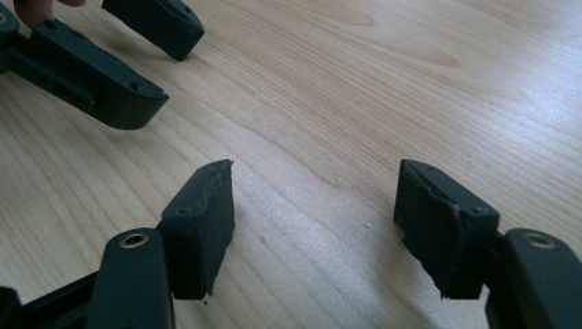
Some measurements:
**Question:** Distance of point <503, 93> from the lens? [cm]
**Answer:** Its depth is about 14 cm.

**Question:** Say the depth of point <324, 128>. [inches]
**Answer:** Roughly 5 in.

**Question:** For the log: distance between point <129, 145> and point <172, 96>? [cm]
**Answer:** Around 3 cm, point to point.

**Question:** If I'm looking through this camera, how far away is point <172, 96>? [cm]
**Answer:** Somewhere near 14 cm.

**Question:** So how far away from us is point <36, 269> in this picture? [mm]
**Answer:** Point <36, 269> sits about 100 mm away.

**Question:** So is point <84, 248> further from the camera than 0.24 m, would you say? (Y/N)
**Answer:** N

